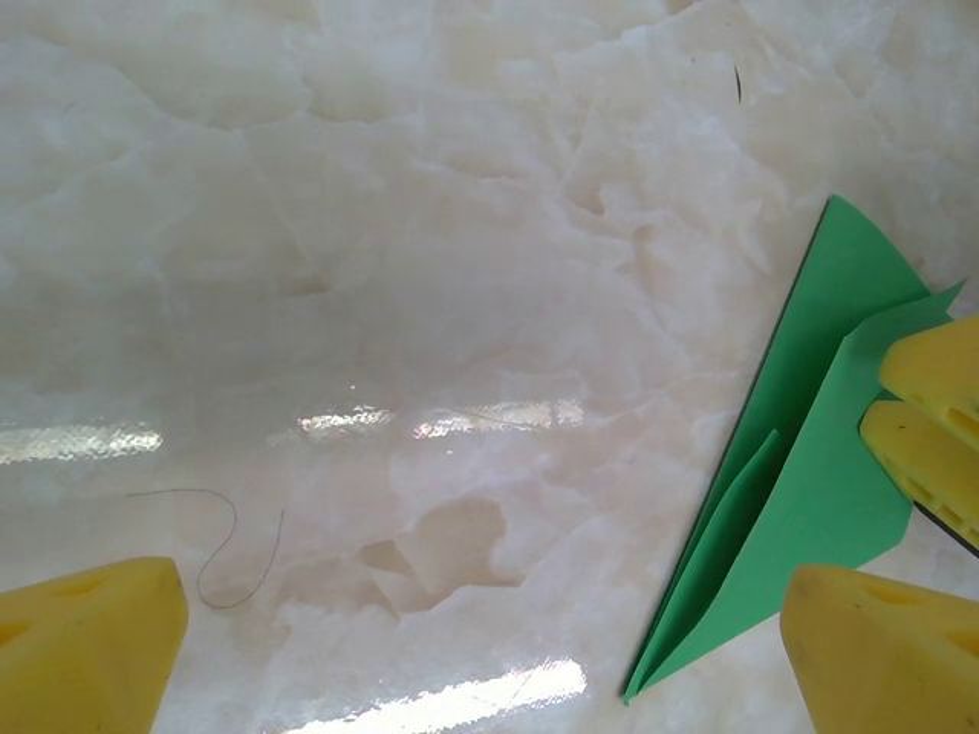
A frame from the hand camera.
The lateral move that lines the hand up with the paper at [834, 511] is 12.6 centimetres right.
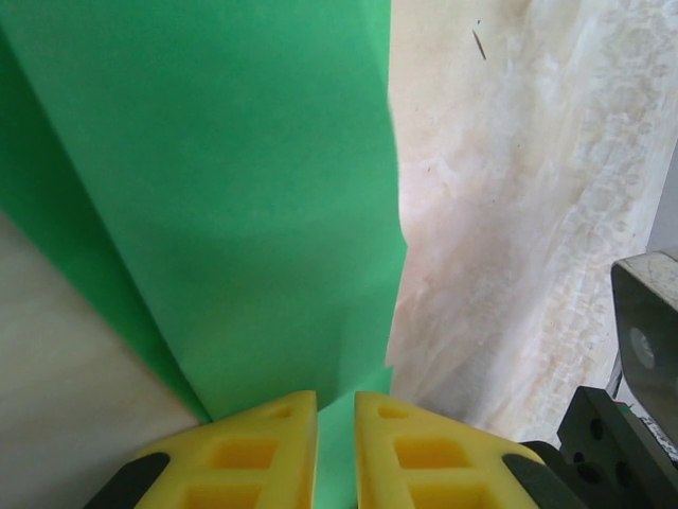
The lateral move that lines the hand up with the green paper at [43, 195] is 3.5 centimetres left.
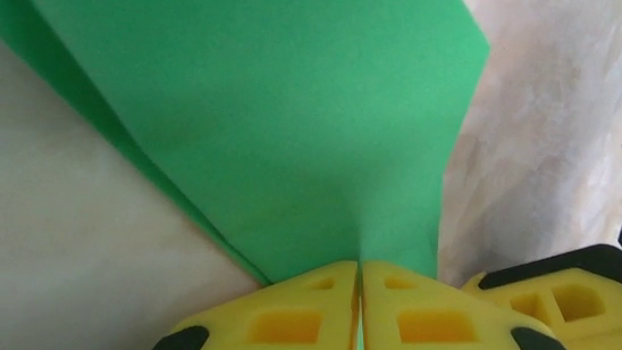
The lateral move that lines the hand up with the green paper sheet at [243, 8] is 1.7 centimetres left.
